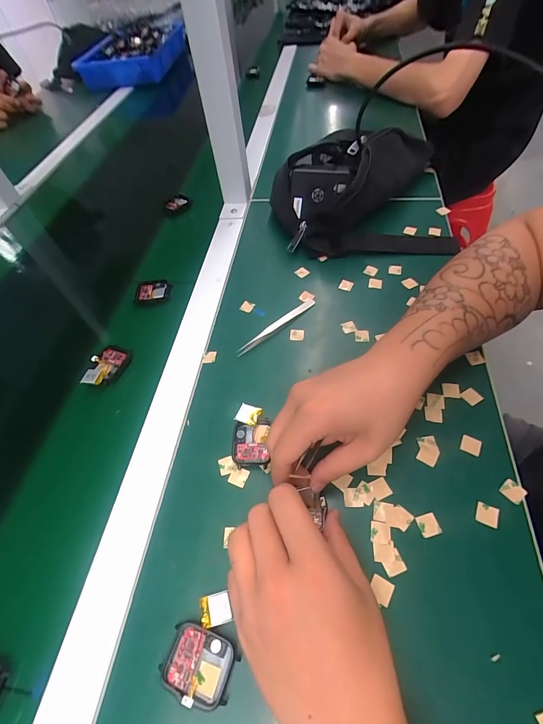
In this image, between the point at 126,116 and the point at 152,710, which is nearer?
the point at 152,710

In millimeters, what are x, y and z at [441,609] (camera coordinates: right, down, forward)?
(120, 174, 238)

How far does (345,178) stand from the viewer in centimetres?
42.6

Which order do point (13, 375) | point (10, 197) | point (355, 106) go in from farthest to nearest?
point (13, 375)
point (355, 106)
point (10, 197)

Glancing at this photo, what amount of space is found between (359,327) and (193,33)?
0.412m

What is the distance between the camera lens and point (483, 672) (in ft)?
0.712

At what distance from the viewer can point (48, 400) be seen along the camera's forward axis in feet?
3.512

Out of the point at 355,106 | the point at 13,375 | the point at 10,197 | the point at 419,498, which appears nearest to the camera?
the point at 419,498

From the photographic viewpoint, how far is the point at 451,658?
8.71 inches

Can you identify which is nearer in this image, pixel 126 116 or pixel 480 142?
pixel 480 142

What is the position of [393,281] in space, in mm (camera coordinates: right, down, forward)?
(153, -101, 426)

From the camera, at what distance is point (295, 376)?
35.7cm

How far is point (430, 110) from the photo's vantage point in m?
0.688

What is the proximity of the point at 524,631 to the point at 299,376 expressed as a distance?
0.837 ft

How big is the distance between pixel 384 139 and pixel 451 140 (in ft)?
1.625

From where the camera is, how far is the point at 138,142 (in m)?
1.219

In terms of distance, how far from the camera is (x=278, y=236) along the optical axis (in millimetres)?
479

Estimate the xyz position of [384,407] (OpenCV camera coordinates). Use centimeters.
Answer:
(8.1, 3.2, 24.3)

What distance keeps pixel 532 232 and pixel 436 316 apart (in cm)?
14.6

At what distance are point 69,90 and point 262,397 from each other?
4.561ft

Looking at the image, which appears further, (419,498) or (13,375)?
(13,375)

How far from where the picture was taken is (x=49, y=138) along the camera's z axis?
107.7 centimetres

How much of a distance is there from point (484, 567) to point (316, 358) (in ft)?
0.739
